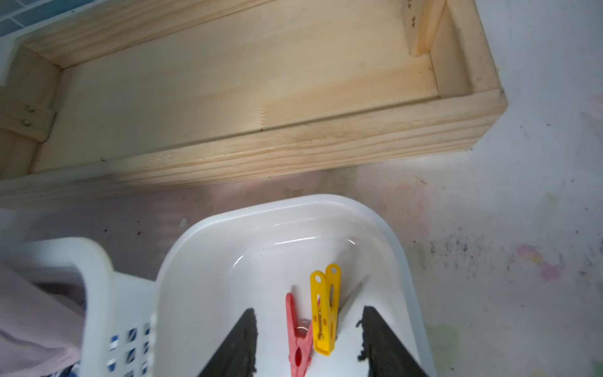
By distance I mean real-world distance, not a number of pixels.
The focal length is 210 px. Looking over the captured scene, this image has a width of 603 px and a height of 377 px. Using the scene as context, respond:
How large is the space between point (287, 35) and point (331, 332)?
0.297 m

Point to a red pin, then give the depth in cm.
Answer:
[298, 340], 15.9 cm

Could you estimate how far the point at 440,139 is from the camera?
16.1cm

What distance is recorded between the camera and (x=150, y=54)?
1.046 ft

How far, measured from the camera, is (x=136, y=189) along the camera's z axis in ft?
0.787

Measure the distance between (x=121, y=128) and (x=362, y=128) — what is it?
32.9cm

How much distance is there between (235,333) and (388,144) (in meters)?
0.153

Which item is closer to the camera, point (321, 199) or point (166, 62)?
point (321, 199)

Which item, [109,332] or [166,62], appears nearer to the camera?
[109,332]

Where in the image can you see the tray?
(280, 203)

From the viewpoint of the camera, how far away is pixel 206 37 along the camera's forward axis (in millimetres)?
298

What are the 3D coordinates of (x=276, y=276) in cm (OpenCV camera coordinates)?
(-2.4, 6.7, 18.7)

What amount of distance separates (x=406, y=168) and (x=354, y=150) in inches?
2.12

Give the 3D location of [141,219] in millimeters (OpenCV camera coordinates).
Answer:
(-188, 26, 245)

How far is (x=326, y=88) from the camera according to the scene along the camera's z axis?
0.225 m

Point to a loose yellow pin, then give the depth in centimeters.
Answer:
[322, 313], 14.6 centimeters

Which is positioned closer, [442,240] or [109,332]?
[109,332]

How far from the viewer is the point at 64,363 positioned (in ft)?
0.466

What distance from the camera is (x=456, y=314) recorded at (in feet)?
0.509

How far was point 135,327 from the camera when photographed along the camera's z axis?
0.123 meters
